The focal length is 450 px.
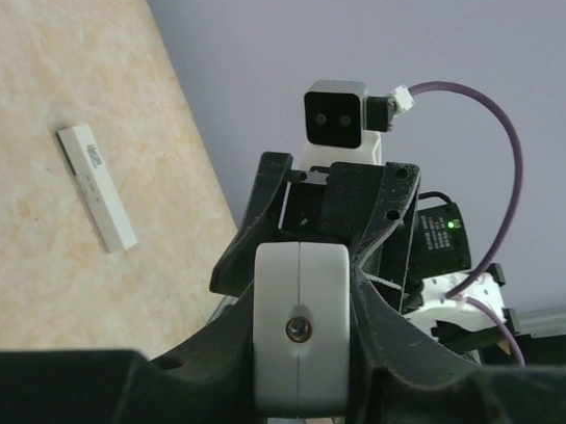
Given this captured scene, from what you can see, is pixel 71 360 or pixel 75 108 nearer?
pixel 71 360

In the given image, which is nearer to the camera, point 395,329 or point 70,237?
point 395,329

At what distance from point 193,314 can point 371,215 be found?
0.472 m

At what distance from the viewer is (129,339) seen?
1.801ft

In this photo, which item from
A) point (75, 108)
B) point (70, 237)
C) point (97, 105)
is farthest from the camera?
point (97, 105)

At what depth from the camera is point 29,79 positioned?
50.4 centimetres

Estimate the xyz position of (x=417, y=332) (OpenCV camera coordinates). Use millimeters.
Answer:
(30, 27, 98)

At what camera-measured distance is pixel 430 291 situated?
45.0 centimetres

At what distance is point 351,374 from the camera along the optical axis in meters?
0.094

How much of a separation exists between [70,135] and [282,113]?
43.4 cm

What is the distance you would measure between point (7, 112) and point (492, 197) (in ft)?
2.522

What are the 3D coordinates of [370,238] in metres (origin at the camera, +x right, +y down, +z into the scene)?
(0.048, 0.015, 0.244)

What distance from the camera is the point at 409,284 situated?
0.375 m

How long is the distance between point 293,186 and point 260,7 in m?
0.603

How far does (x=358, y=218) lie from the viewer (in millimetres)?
285

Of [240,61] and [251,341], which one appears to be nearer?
[251,341]

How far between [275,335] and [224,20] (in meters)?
0.832

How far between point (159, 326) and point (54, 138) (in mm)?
268

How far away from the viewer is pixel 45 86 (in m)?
0.523

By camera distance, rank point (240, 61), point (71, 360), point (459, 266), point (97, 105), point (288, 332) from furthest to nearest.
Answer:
1. point (240, 61)
2. point (97, 105)
3. point (459, 266)
4. point (288, 332)
5. point (71, 360)

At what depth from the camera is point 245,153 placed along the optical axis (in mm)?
910

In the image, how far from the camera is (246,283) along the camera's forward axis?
0.243m

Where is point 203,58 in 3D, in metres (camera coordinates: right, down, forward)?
(-0.148, -0.289, 0.861)
